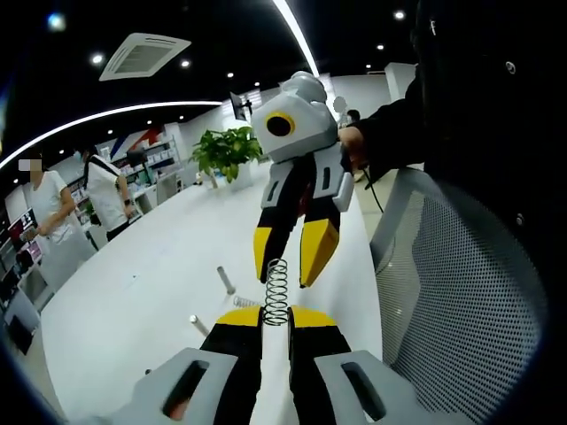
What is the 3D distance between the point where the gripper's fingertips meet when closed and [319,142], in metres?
0.147

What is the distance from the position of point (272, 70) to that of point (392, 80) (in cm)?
316.1

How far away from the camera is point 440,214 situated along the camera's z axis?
0.182 m

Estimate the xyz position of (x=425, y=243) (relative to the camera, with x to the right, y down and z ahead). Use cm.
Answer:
(20.5, 3.2, 20.2)

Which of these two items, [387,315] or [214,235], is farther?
[214,235]

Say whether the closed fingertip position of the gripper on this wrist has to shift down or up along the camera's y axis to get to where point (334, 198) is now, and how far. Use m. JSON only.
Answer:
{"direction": "up", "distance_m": 0.075}

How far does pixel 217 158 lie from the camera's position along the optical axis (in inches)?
31.53

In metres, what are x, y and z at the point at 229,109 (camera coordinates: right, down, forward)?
(-1.656, -3.727, 5.353)

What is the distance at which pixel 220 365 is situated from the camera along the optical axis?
0.048m

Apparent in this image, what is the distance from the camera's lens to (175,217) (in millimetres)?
782

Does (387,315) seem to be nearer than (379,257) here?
Yes

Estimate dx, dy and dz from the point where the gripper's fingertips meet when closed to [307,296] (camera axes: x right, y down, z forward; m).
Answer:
(0.042, 0.061, 0.162)

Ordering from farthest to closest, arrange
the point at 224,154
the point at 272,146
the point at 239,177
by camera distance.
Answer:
the point at 239,177, the point at 224,154, the point at 272,146

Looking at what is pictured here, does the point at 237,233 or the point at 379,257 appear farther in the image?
the point at 237,233

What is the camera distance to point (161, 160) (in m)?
4.804

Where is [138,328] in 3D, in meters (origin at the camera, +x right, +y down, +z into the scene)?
(-0.275, 0.212, 0.242)

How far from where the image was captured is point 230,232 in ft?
1.731

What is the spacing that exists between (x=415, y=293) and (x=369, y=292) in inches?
2.98

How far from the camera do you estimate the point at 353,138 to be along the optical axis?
0.216 metres

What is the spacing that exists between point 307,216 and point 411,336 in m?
0.204

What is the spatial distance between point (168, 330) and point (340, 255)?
35.1 centimetres

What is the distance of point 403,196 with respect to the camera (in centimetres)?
27.0

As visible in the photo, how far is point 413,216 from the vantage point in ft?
0.794

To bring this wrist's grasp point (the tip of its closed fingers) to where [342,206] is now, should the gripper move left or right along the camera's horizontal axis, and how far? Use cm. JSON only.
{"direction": "right", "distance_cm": 4.7}

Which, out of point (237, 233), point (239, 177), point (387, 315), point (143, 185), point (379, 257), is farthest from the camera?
point (143, 185)

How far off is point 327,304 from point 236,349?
227mm

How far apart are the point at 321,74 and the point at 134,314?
5.930 metres
